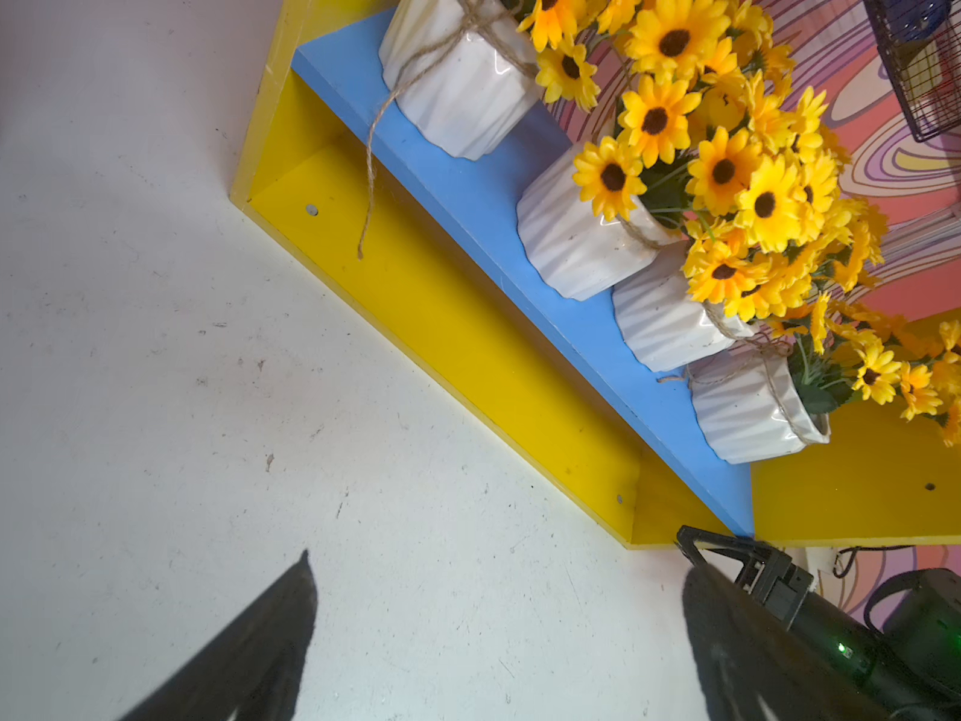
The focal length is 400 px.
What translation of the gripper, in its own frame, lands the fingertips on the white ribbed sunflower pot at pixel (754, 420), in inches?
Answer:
8.1 inches to the right, 4.0 inches down, 8.0 inches forward
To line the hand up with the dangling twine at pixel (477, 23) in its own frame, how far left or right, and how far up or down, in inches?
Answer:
0.4 inches to the left, 5.2 inches up
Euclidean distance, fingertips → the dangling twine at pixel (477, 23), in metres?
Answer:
0.214 metres
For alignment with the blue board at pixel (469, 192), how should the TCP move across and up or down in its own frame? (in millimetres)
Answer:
18 millimetres to the left, 59 millimetres up
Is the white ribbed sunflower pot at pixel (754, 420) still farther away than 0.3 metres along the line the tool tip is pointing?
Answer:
no
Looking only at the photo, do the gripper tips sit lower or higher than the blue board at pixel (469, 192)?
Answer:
lower
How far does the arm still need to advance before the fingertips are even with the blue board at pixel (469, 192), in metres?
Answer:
0.213 metres
